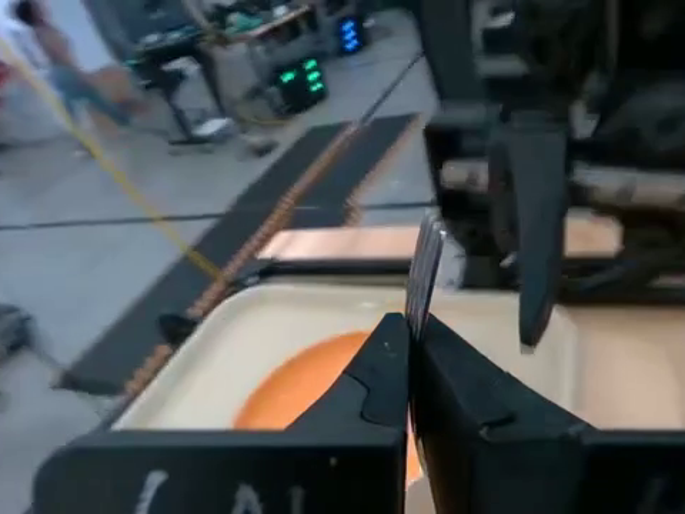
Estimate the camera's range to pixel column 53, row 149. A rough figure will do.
602 centimeters
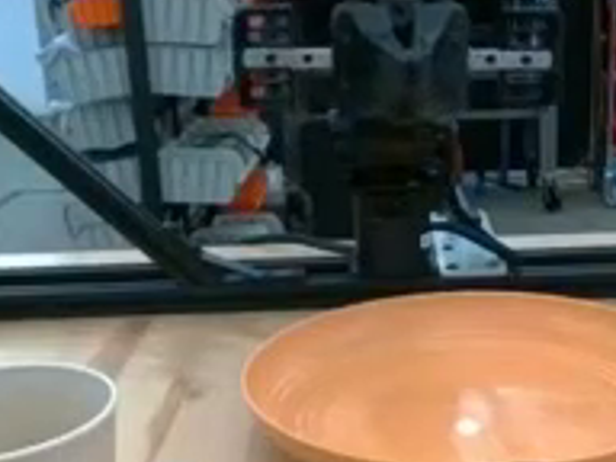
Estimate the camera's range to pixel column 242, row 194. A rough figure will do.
301 centimeters
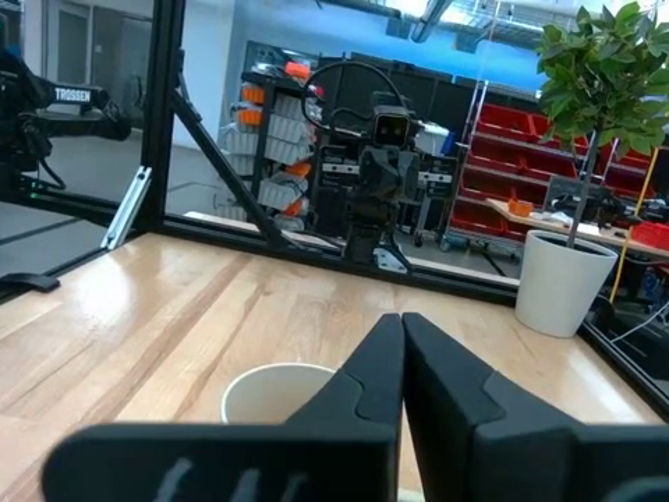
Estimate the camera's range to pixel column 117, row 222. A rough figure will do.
68 centimeters
